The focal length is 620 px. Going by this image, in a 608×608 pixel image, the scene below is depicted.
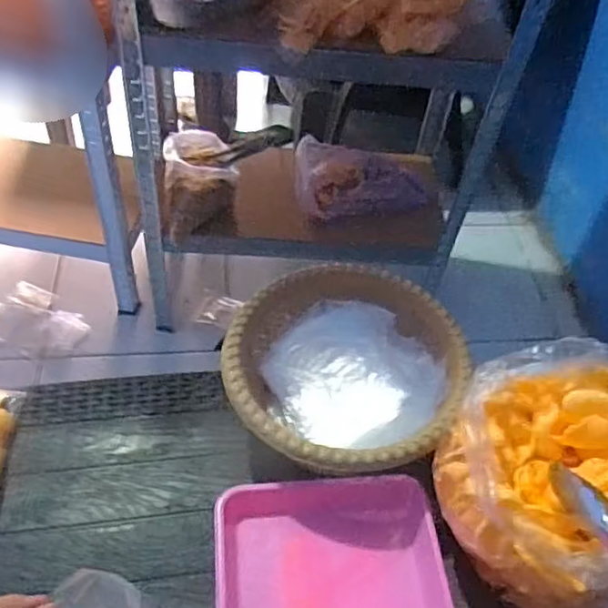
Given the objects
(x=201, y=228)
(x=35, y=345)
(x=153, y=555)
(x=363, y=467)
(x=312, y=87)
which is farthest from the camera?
(x=312, y=87)

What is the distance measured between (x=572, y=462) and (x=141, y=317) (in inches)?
41.81

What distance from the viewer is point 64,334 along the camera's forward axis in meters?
1.404

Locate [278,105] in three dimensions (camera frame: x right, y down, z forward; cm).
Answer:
(-8.7, -67.0, 207.4)

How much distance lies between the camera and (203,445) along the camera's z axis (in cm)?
76.3

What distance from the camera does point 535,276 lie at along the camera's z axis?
175.5 cm

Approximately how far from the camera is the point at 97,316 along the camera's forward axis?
4.771 feet

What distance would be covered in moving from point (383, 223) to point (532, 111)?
2.510 ft

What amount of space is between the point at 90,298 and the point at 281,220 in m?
0.544

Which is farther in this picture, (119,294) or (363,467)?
(119,294)

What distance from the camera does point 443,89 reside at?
135.2 centimetres

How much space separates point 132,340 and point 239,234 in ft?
1.242

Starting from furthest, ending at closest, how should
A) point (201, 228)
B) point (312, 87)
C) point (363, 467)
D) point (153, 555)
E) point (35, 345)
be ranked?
point (312, 87), point (35, 345), point (201, 228), point (153, 555), point (363, 467)

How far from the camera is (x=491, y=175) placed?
180.9cm

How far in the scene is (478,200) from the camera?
1.827 metres

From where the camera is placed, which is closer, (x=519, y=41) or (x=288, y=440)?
(x=288, y=440)

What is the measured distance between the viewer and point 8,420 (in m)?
0.739

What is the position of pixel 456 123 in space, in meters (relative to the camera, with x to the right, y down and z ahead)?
(0.344, -0.408, 1.390)

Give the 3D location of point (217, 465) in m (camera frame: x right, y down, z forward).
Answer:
(-0.106, 0.197, 0.752)

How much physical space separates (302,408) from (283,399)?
0.028m

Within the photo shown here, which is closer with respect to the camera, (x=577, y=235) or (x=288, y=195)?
(x=288, y=195)

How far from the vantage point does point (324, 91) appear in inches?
62.06

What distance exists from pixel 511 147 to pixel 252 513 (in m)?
1.493
